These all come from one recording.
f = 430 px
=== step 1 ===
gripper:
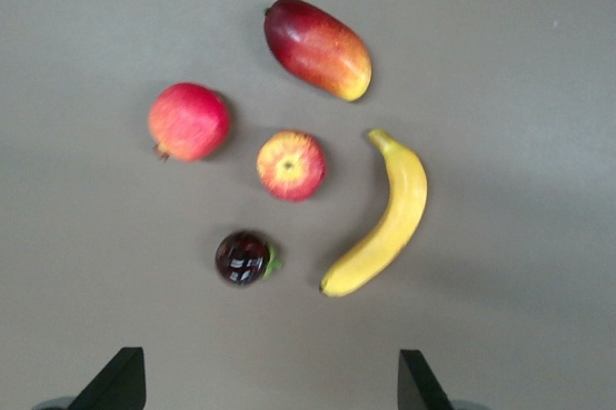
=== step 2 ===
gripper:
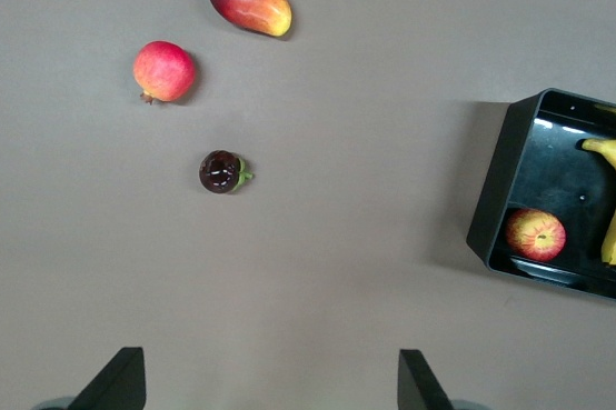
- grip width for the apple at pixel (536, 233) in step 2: 8.1 cm
